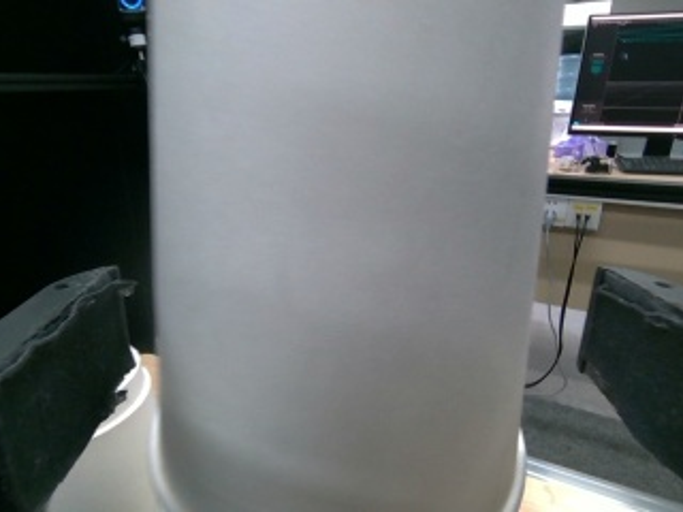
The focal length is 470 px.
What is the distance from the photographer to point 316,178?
6.4 centimetres

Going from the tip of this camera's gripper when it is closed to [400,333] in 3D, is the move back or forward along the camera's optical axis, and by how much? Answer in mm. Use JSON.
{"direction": "back", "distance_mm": 44}

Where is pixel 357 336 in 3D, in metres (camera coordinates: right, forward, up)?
(0.002, 0.068, -0.012)

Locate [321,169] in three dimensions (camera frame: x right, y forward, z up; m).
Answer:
(-0.003, 0.064, 0.012)

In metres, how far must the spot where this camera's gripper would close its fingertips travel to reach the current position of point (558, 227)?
1.458

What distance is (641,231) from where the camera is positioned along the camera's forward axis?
1348mm

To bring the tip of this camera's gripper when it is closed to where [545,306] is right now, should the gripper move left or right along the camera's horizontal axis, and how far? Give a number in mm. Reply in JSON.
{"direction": "right", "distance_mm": 649}

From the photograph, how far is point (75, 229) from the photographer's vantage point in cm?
115.8

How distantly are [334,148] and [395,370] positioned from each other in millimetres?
34

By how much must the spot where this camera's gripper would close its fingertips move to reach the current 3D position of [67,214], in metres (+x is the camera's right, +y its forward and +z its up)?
(-0.698, 1.020, 0.112)

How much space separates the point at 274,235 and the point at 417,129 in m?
0.025

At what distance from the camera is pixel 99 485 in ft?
0.514

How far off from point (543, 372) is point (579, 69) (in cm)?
102.0

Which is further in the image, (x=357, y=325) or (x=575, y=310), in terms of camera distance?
(x=575, y=310)

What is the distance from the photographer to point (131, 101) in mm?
1237

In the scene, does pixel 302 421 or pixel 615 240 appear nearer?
pixel 302 421

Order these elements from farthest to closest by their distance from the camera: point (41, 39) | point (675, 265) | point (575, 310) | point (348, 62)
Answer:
point (575, 310)
point (675, 265)
point (41, 39)
point (348, 62)

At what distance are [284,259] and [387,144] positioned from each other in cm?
2.2

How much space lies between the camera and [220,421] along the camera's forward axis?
7.6cm

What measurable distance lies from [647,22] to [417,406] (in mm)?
1812

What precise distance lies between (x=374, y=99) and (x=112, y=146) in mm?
1335

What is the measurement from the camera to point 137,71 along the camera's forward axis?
3.973 ft

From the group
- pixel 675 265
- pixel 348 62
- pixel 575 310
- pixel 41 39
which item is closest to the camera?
pixel 348 62

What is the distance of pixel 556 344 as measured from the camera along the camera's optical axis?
5.218 feet

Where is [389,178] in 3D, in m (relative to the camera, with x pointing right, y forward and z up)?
(0.006, 0.064, 0.011)

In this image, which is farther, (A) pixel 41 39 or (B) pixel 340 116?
(A) pixel 41 39

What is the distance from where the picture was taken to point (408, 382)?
71mm
